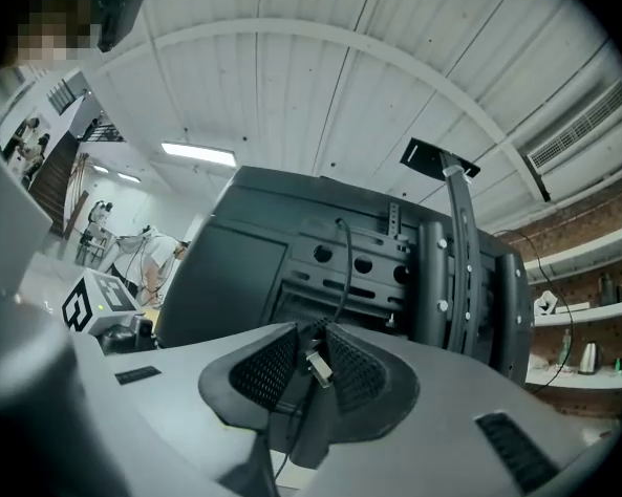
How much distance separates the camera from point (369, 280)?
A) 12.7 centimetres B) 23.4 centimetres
B)
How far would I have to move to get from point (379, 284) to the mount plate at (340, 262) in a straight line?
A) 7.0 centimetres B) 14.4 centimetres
A)
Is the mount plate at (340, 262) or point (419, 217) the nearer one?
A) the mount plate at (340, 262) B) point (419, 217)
A)
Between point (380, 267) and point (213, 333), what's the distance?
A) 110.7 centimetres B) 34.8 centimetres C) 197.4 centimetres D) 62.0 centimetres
B)
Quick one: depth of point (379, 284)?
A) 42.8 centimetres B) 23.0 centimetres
B)
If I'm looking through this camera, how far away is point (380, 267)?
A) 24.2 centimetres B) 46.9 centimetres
A)
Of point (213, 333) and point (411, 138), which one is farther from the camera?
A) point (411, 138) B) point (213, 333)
A)
